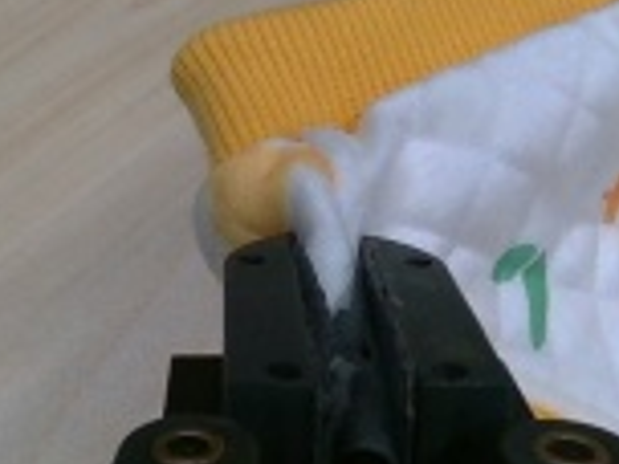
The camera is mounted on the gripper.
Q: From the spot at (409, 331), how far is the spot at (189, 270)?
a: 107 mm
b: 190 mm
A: a
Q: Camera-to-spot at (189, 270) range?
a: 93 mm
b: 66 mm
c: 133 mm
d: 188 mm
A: d
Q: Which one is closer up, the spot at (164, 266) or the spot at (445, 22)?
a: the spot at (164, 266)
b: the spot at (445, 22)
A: b
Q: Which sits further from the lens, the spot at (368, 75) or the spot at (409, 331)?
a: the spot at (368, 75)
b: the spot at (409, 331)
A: a
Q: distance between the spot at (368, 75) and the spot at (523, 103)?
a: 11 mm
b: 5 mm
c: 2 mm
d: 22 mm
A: d
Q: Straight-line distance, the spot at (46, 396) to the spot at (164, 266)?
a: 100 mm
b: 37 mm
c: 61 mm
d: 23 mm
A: b
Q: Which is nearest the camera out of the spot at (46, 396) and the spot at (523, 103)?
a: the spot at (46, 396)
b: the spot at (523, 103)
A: b
